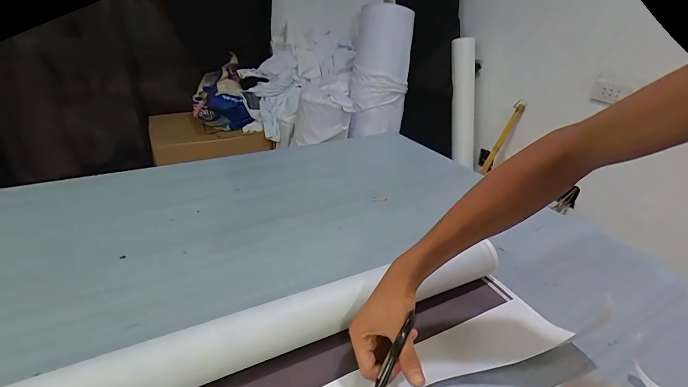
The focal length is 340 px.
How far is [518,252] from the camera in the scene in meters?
0.615

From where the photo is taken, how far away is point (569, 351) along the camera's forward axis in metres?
0.444

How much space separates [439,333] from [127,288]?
47.1 cm

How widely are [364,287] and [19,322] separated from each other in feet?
1.510

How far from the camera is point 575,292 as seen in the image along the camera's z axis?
541 millimetres

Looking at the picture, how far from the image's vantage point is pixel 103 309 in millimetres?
482

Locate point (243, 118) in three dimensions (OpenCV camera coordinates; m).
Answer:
(-0.505, -0.378, 1.693)

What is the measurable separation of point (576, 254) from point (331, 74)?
59.81 inches

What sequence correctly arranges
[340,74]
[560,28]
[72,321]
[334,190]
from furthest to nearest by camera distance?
[340,74] > [560,28] > [334,190] > [72,321]

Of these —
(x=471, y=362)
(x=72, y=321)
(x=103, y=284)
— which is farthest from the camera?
(x=103, y=284)

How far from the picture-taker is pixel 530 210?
1.288ft

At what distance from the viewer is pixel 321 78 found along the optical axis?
1.833 meters

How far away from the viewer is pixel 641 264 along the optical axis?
589 mm

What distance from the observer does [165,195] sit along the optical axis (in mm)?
715

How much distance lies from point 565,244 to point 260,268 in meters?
0.560

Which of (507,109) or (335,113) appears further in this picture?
(507,109)

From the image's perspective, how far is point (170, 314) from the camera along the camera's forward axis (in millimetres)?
473

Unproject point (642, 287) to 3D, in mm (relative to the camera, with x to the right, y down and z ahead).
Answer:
(496, 156, 559)

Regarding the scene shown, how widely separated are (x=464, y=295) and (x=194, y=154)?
1.369 metres

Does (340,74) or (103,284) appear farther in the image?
(340,74)

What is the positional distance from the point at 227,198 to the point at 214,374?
43.4cm

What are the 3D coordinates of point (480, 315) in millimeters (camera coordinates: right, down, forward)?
(200, 179, 493)

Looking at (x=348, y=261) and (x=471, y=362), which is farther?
(x=348, y=261)
